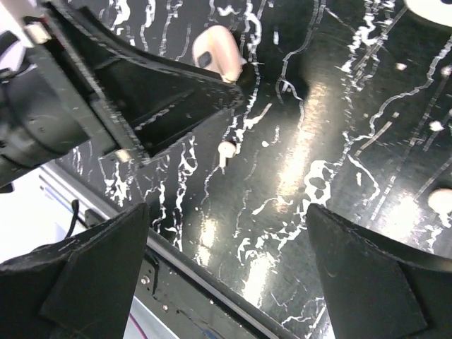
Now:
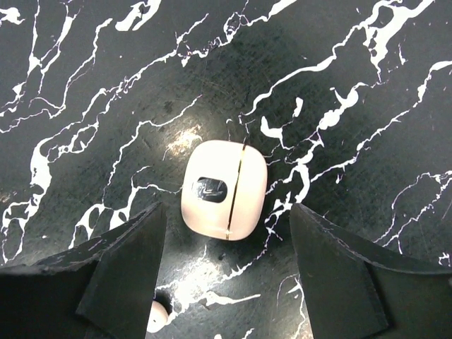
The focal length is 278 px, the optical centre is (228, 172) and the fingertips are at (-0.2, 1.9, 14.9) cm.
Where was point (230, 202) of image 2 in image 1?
[215, 59]
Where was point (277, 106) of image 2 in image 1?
out of view
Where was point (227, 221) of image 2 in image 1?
[220, 69]
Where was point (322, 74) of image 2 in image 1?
out of view
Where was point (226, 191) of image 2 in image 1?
[211, 55]
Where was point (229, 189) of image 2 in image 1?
[211, 53]
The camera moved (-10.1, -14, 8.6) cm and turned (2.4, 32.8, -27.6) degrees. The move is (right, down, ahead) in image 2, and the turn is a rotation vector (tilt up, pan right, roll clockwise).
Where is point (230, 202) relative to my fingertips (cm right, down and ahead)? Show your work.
In image 1: (215, 59)
Lens distortion: small
With the camera's turn undone = (215, 59) rotated by (-2.4, -32.8, 27.6) degrees = (106, 23)
Shift in y = 23 - 202 = -179 px
Pixels from centre = 23 - 172 = -149 px
Depth = (focal length * move down - pixels from centre * move ahead) / shift = (278 * (-14) - (-149) * 8.6) / (-179) = (-3892 - (-1281.4)) / (-179) = -2610.6 / (-179) = 14.6 cm
Right of the camera = (x - centre x) * depth / focal length = (230 - 228) * 14.6 / 278 = 0.1 cm
Down from the camera = (y - centre y) * depth / focal length = (202 - 172) * 14.6 / 278 = 1.6 cm
From the fingertips = (right, down, depth) - fingertips = (0.1, 1.6, 14.6) - (-0.2, 1.9, 14.9) = (0.3, -0.3, -0.3) cm
Between the fingers? yes
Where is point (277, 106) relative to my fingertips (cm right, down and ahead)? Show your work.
In image 1: out of view, so can't triangulate
Depth by eye: about 16.3 cm
Right of the camera = (x - centre x) * depth / focal length = (277 - 228) * 16.3 / 278 = 2.9 cm
Down from the camera = (y - centre y) * depth / focal length = (106 - 172) * 16.3 / 278 = -3.9 cm
From the fingertips = (right, down, depth) - fingertips = (2.9, -3.9, 16.3) - (-0.2, 1.9, 14.9) = (3.1, -5.8, 1.4) cm
Between the fingers? no
